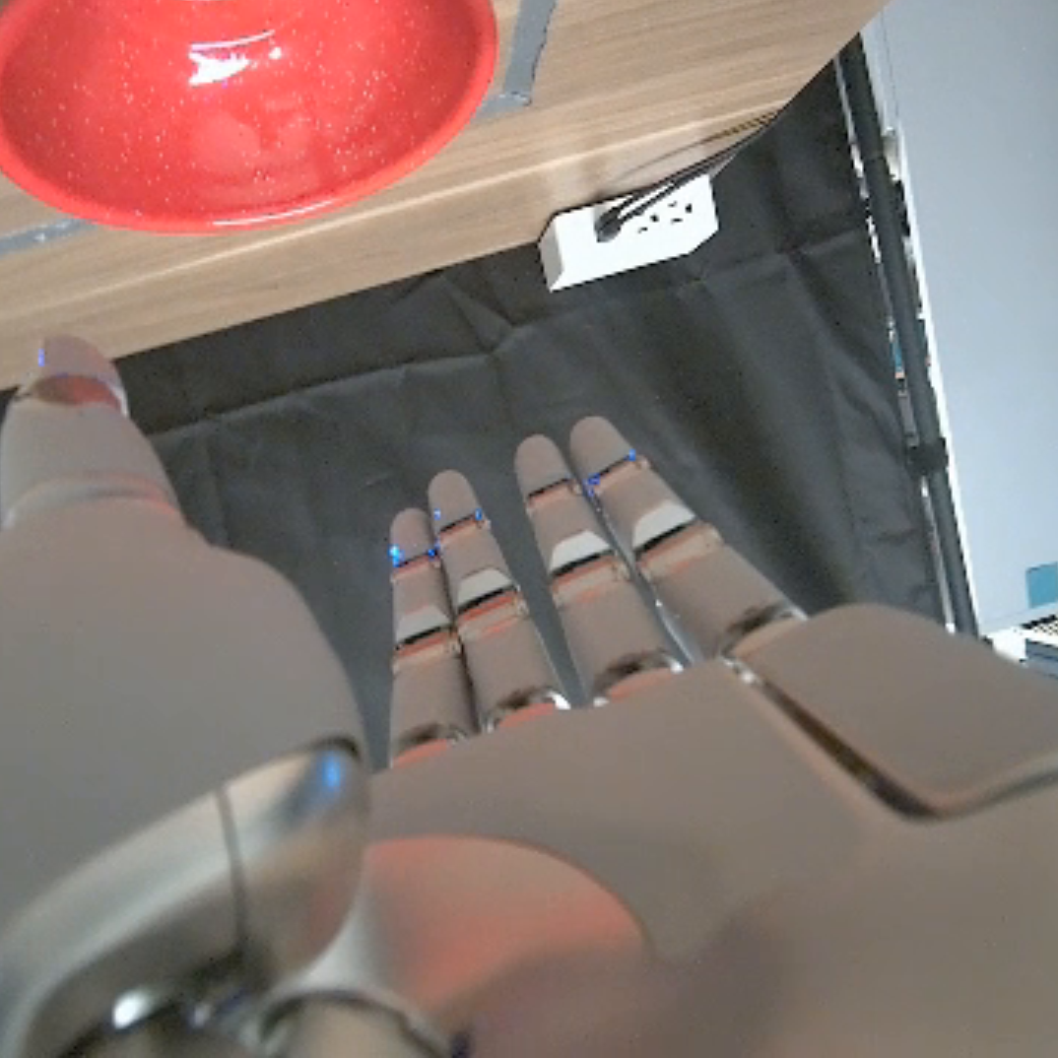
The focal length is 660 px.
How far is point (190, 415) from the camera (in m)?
0.631
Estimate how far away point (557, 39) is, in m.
0.302
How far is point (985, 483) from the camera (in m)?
1.243
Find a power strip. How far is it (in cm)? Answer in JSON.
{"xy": [642, 229], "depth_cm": 53.6}
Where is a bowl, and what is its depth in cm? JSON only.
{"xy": [231, 99], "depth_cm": 25.0}
